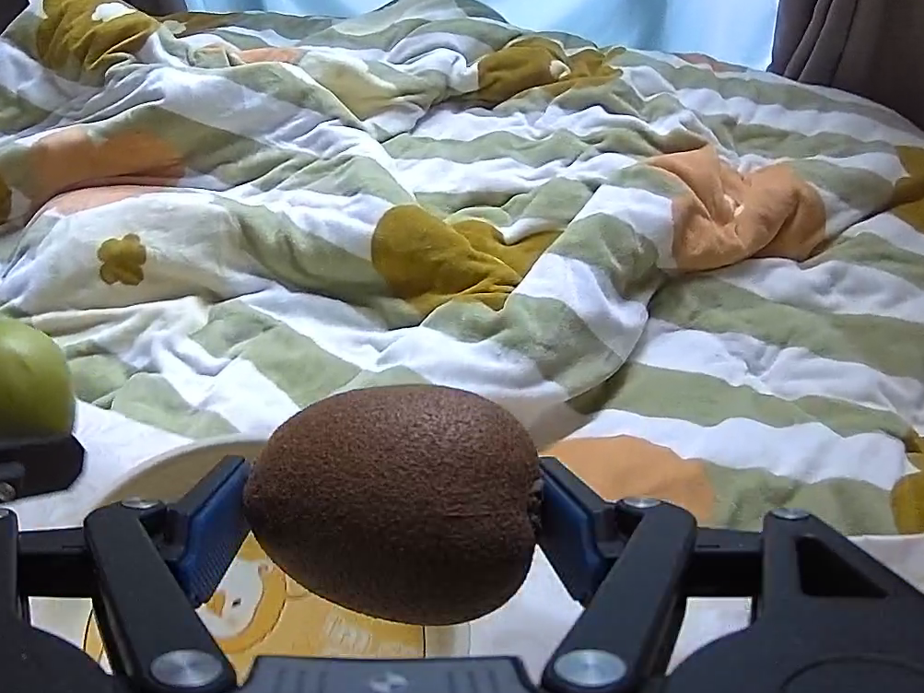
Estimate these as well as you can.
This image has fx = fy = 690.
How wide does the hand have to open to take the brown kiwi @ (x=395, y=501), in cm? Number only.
5.3

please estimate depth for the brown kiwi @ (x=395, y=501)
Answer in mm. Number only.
110

